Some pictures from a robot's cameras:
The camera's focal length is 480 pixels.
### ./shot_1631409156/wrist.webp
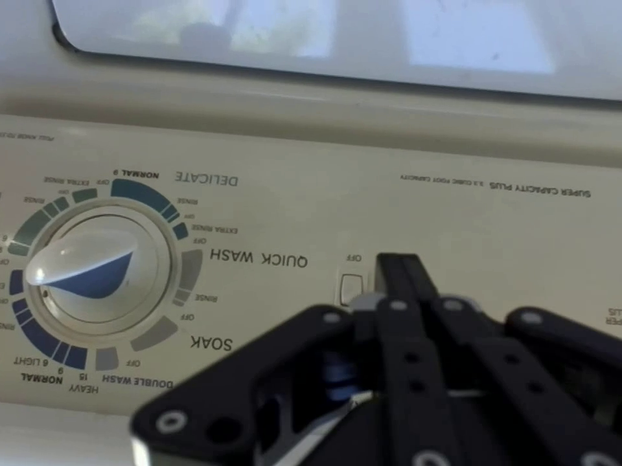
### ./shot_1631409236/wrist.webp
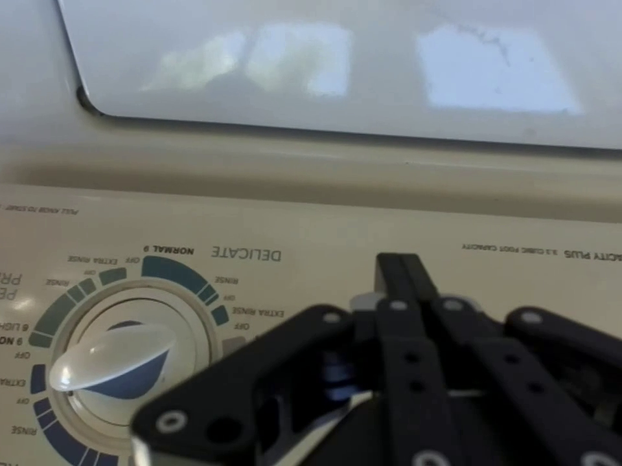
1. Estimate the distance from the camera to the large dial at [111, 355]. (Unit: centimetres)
17.5
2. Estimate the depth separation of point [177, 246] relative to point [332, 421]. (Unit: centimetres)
10.5
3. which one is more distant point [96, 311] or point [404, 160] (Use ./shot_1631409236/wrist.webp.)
point [404, 160]
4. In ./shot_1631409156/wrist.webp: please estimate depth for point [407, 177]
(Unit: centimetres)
24.9
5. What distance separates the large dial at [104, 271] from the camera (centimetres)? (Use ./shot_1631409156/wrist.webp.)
21.0
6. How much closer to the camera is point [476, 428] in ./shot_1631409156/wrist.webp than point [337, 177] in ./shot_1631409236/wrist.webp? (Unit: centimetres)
16.8
